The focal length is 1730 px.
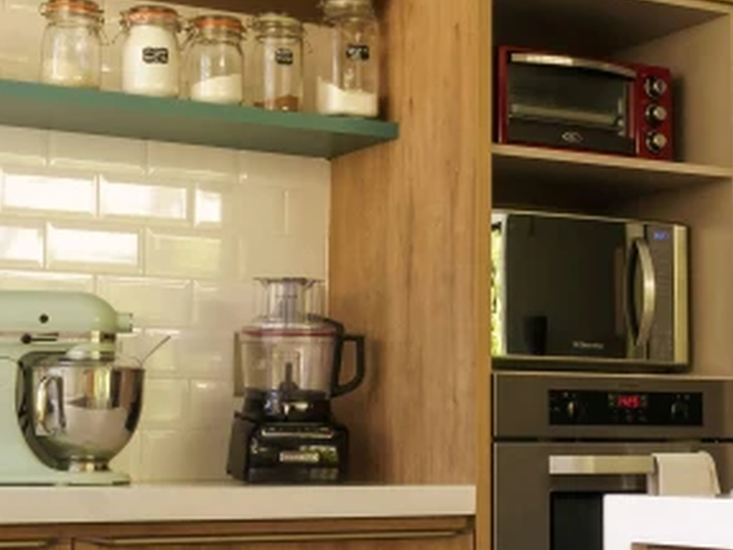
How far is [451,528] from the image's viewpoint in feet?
10.0

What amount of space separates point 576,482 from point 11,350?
1.05 m

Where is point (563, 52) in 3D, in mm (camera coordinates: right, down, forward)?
(434, -490, 3786)

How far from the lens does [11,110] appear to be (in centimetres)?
321

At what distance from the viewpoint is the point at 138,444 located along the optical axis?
3.40 m

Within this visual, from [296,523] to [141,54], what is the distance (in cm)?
96

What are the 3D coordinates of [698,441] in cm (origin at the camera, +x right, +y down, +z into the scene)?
(65, 33, 336)

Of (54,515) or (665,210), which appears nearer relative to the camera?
(54,515)

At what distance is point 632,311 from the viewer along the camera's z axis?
11.3 feet

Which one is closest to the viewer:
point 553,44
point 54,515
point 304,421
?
point 54,515

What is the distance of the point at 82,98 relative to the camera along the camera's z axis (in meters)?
3.11

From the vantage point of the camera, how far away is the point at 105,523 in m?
2.75

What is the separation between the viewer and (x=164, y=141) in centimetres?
348

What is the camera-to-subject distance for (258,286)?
3.55m

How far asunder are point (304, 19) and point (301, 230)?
1.45 feet

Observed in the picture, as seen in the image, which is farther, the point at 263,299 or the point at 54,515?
the point at 263,299

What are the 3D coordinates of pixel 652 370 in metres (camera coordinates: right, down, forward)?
(0.58, 0.19, 3.47)

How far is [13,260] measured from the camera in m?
3.33

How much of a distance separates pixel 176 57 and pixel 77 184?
0.32 metres

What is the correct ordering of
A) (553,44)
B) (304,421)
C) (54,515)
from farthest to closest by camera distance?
(553,44)
(304,421)
(54,515)

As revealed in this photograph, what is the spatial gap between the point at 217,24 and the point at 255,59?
0.80ft

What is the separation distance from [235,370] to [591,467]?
756 millimetres
